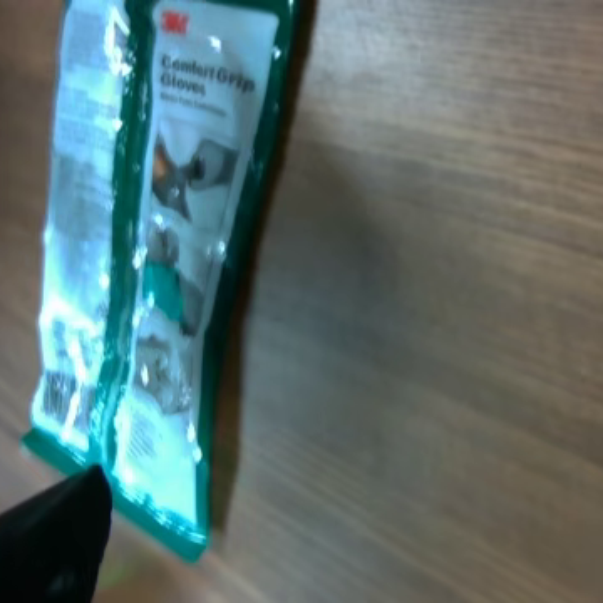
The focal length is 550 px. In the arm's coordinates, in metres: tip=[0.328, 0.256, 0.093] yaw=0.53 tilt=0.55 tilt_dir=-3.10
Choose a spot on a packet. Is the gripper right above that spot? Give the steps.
Packet: pixel (175, 64)
Where the gripper would land: (508, 356)
Offset right in the picture ≈ -0.134 m
Offset up in the picture ≈ 0.106 m
Picture right, in the arm's axes = (cos(yaw), sin(yaw)) = (cos(0.53), sin(0.53)) = (0.863, 0.506)
Picture up, in the arm's axes = (-sin(yaw), cos(yaw)) = (-0.506, 0.863)
Move = offset right × picture right + offset up × picture up = -0.134 × (0.863, 0.506) + 0.106 × (-0.506, 0.863) = (-0.169, 0.024) m
New position = tip + move = (0.328, 0.256) + (-0.169, 0.024) = (0.159, 0.280) m
Length of the move = √((-0.169)² + 0.024²) = 0.171 m
Lined up (within 0.02 m)? 0.171 ≥ 0.02, so no
